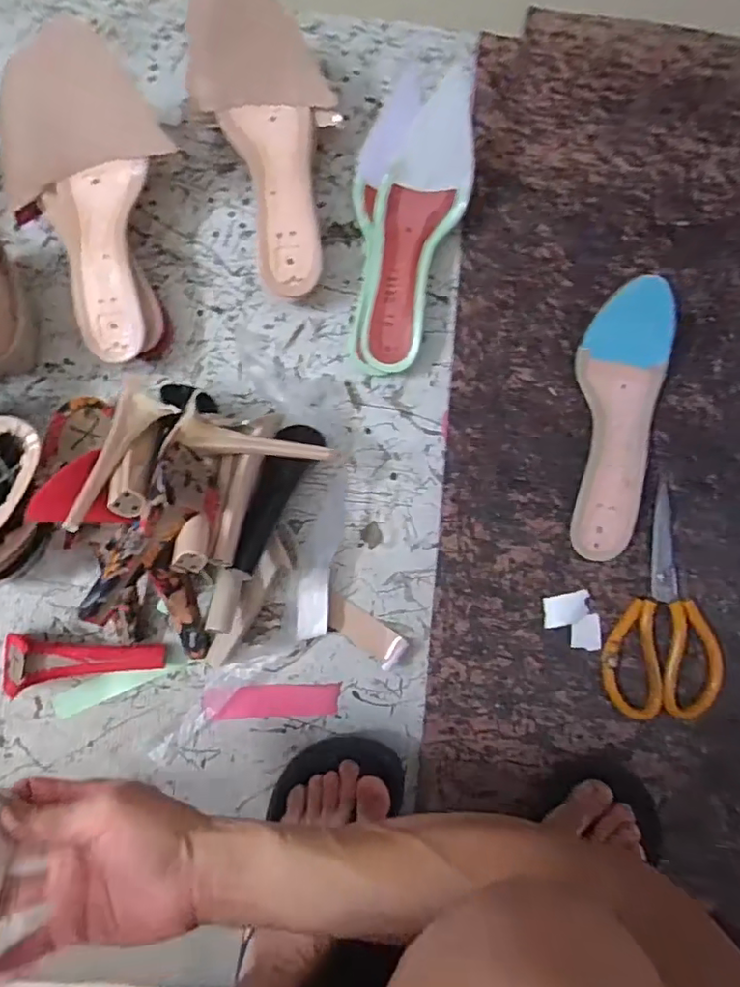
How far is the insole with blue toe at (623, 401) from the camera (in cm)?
50.3
